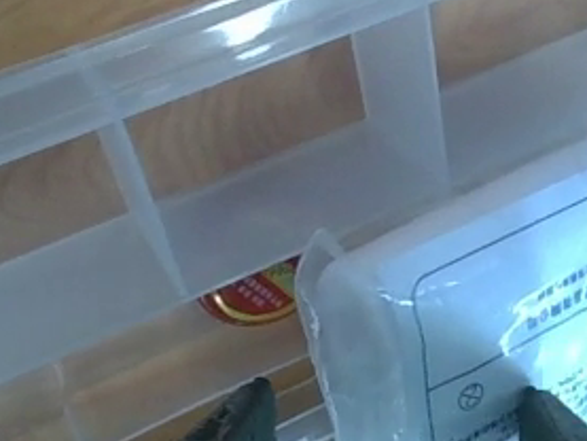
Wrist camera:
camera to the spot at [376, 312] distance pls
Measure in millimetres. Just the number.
124
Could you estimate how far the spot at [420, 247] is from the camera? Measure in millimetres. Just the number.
127
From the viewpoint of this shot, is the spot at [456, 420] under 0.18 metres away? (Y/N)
Y.
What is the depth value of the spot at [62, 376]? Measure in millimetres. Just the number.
168
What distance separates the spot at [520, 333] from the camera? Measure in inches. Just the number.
5.4
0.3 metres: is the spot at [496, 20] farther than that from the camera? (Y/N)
N.
